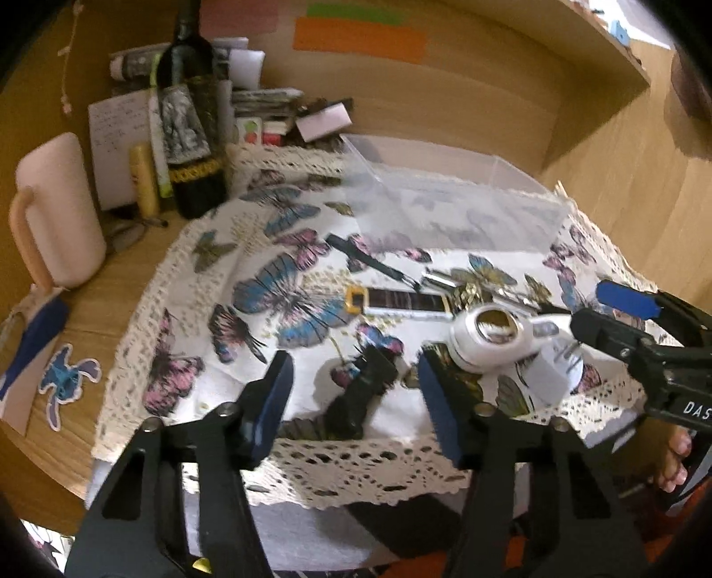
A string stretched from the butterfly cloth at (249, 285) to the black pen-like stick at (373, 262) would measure 10 centimetres.
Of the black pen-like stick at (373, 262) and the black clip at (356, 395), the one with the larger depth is the black pen-like stick.
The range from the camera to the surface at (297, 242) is 24 centimetres.
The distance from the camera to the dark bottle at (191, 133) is 21 centimetres.
